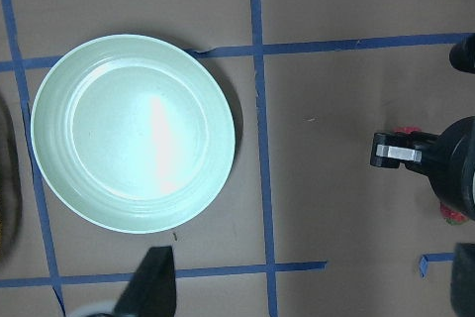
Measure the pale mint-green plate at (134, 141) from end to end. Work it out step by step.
Physical size ≈ 19.7 cm
Edge pixels: (32, 134), (234, 134)
Size in pixels = 234 - 32 = 202 px
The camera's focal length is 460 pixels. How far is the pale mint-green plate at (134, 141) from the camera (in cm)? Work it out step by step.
Distance from the camera = focal length · physical size / size in pixels = 460 · 19.7 / 202 = 44.9 cm
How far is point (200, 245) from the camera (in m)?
0.50
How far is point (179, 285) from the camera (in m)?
0.51
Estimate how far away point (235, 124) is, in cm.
47.4
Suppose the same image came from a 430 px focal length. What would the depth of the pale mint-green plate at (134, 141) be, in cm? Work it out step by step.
Distance from the camera = focal length · physical size / size in pixels = 430 · 19.7 / 202 = 41.9 cm
